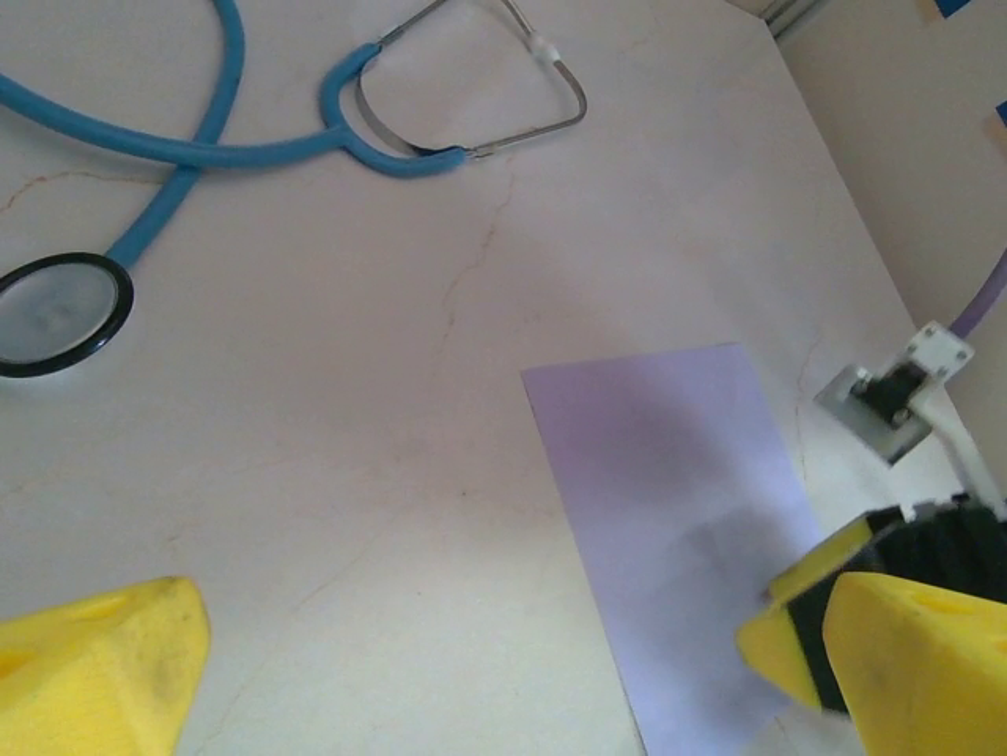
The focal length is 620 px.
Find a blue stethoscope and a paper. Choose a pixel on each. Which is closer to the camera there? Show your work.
Blue stethoscope: pixel (65, 303), depth ≈ 18.9 cm
Paper: pixel (683, 496), depth ≈ 32.9 cm
Comparison: 18.9 < 32.9
Answer: blue stethoscope
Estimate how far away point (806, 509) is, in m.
0.390
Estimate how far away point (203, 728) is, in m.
0.177
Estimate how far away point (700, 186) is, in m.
0.467
